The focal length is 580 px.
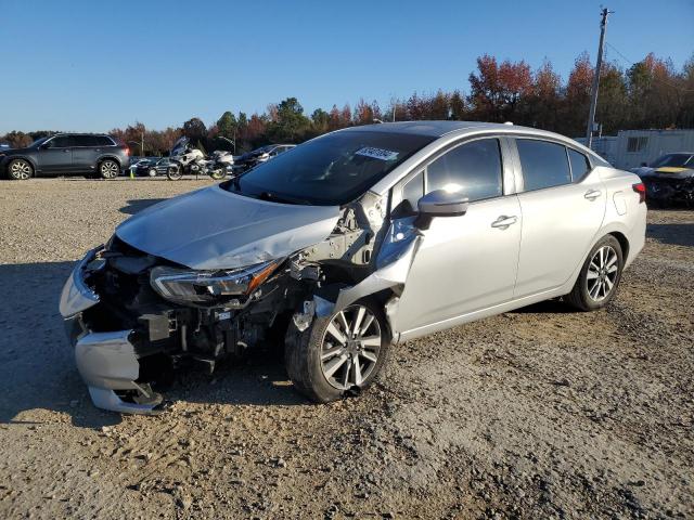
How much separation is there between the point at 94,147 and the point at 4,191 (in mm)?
6304

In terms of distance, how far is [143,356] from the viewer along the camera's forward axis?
123 inches

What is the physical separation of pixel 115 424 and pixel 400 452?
1589mm

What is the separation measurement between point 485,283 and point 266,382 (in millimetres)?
1701

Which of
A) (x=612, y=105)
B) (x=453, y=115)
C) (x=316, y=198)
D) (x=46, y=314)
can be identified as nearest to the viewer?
(x=316, y=198)

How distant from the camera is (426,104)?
61.4m

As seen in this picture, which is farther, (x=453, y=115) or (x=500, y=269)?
(x=453, y=115)

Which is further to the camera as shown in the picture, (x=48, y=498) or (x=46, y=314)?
(x=46, y=314)

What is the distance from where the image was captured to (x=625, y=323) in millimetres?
5125

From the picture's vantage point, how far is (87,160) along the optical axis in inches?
785

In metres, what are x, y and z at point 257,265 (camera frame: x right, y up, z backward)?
(-0.50, -0.03, -3.22)

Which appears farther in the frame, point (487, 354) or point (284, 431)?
point (487, 354)

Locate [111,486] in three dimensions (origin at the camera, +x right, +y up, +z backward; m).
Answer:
(-1.09, -1.05, -2.67)

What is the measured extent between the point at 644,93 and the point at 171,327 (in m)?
52.1

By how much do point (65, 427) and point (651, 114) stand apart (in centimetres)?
5113

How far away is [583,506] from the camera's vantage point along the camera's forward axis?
2564mm

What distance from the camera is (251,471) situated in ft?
9.17

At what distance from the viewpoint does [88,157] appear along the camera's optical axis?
1991 centimetres

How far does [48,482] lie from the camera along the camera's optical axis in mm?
2695

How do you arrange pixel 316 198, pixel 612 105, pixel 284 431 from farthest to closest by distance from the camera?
pixel 612 105 > pixel 316 198 > pixel 284 431

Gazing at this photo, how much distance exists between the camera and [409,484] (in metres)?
2.71

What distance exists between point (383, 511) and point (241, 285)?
4.51 ft

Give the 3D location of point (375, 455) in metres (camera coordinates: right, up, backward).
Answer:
(0.15, -1.00, -2.94)
